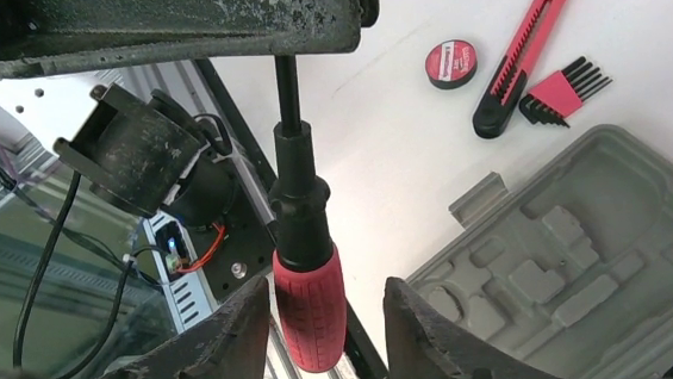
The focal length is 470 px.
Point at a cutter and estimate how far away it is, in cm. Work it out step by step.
Pixel: (524, 54)
Opposite edges: (509, 47), (536, 61)
Span in pixels = √((536 - 509)² + (61 - 47)²) = 30 px
Actual span ≈ 2.4 cm
Depth = focal length · actual span / span in pixels = 470 · 2.4 / 30 = 37.6 cm
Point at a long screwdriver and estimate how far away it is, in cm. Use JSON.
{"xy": [307, 304], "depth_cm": 13.9}
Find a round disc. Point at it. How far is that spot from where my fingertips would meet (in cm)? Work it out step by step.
Where the fingertips would meet: at (325, 284), depth ≈ 14.9 cm
Round disc: at (452, 63), depth ≈ 39.1 cm
Forward = object depth - fingertip depth = 39.1 - 14.9 = 24.2 cm
Right of the fingertips ≈ 10.4 cm
Down from the fingertips ≈ -15.9 cm
Total distance = √(forward² + right² + down²) = √(24.2² + 10.4² + (-15.9)²) = 30.8 cm
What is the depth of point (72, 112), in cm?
32.4
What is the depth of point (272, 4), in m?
0.079
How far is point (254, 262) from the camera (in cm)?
40.6
